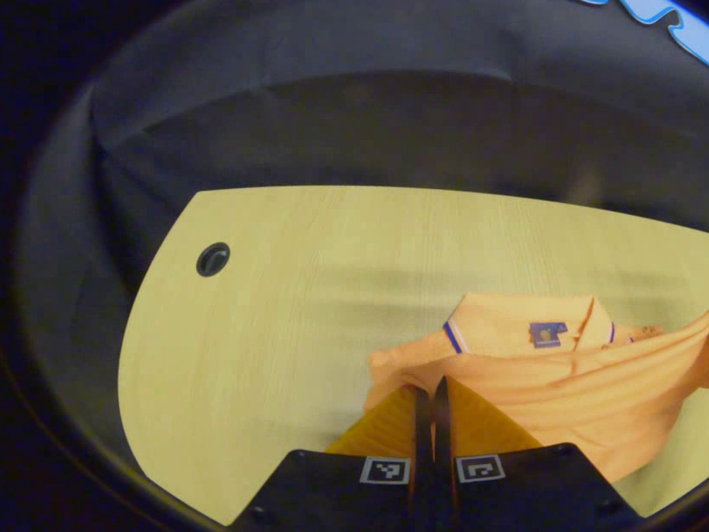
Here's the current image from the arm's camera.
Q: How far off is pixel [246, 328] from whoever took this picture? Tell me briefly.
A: I'd say 11.3 in.
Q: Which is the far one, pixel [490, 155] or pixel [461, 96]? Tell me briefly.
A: Pixel [490, 155] is the more distant one.
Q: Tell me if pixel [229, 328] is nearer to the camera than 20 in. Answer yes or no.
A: yes
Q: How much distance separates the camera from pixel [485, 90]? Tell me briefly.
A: It's roughly 8.8 in from the lens.
